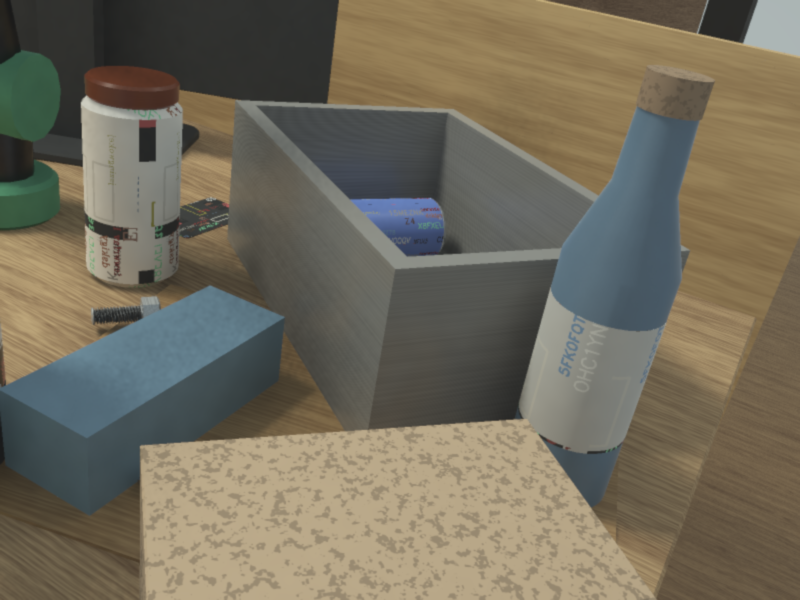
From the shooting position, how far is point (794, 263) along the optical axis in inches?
125.33

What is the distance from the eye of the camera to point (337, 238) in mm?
445

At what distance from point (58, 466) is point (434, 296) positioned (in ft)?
0.654

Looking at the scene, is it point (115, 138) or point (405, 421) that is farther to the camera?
point (115, 138)

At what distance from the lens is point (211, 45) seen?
785mm

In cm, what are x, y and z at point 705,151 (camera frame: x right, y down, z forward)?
(32.9, -16.0, 83.6)

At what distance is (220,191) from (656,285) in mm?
511

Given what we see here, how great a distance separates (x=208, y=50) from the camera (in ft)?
2.585

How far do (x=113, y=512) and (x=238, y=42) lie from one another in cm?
54.7

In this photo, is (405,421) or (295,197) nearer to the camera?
(405,421)

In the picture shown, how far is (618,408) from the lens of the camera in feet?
1.300

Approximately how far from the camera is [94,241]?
1.815 feet

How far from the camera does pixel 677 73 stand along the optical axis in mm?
344

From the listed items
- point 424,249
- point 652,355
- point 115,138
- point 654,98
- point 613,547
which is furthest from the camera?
point 424,249

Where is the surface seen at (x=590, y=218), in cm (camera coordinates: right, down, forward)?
(9.2, -3.9, 37.5)

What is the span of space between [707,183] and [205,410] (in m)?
0.637

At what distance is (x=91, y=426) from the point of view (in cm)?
35.5
